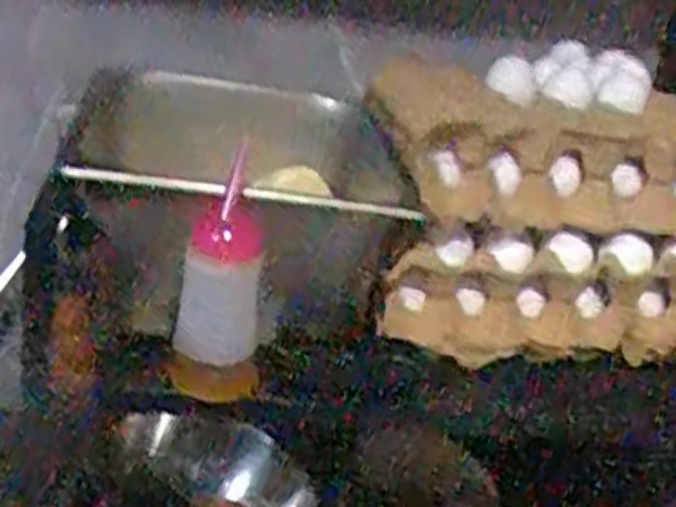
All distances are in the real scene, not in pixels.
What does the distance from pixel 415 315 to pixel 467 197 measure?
0.429 ft

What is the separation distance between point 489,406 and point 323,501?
24.9 centimetres

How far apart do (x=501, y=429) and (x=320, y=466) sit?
0.740 ft

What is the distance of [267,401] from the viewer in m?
1.009

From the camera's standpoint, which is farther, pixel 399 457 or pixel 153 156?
pixel 399 457

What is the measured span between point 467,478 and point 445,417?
0.071 meters

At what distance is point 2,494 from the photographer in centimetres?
85.9

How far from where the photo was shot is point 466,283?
77.2cm

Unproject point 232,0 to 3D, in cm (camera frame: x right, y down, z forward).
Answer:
(-7.9, -18.7, 71.2)

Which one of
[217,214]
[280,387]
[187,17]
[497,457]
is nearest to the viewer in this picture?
[217,214]

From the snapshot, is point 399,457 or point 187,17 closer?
point 187,17

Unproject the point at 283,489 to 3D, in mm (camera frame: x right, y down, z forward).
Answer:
(-58, 251, 1022)

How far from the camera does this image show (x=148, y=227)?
2.359 ft

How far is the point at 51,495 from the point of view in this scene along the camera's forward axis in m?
0.862

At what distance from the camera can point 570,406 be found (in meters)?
0.810

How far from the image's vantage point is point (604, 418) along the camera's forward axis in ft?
2.603

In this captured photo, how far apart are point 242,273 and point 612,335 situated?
325mm

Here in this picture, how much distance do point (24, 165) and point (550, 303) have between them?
0.525 meters

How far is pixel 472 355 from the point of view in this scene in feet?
2.675

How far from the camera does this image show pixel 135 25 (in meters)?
0.818

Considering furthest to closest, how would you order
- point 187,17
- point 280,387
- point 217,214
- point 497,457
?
1. point 280,387
2. point 497,457
3. point 187,17
4. point 217,214

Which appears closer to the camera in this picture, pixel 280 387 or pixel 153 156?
pixel 153 156

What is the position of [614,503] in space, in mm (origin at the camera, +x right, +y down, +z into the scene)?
(241, 217, 842)
